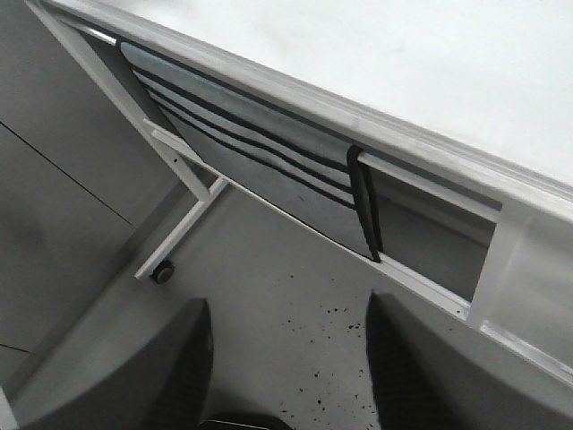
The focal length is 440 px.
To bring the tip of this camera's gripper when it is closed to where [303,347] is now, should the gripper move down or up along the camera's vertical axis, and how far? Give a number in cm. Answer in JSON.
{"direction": "down", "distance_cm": 30.9}

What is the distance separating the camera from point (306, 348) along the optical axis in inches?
41.44

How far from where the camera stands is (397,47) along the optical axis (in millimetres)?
266

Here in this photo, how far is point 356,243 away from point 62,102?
65.6 cm

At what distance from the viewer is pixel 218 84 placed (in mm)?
497

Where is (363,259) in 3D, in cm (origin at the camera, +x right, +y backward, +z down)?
(11.4, -68.4, 8.4)

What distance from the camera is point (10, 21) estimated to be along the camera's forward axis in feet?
2.450

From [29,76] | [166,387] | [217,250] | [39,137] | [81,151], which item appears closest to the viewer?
[166,387]

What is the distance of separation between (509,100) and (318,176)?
0.282m

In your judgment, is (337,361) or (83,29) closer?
(83,29)

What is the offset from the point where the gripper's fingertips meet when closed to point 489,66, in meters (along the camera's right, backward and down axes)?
(0.106, -0.119, -0.106)

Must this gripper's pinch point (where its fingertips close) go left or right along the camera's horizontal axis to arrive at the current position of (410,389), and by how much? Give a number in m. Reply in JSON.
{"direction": "right", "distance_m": 0.022}

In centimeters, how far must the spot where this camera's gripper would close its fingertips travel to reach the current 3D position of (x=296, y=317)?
100.8

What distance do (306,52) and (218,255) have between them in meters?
0.980

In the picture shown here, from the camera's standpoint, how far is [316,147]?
0.454m

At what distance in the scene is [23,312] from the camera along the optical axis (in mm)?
1050

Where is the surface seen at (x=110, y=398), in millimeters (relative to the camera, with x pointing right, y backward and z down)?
(-28, -70, 30)

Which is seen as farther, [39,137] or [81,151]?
[81,151]

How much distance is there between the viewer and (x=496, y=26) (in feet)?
0.742

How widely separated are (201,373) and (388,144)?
0.224 metres

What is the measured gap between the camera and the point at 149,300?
1.223 meters

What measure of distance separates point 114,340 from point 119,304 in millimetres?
100

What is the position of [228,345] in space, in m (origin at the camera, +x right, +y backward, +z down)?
(-0.154, -1.107, 0.352)

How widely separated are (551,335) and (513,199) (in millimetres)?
321

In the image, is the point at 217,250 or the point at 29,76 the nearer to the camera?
the point at 29,76

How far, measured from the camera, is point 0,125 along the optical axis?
81.4 centimetres

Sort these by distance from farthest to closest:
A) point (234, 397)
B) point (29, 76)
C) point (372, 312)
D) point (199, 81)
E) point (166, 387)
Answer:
point (234, 397), point (29, 76), point (199, 81), point (372, 312), point (166, 387)
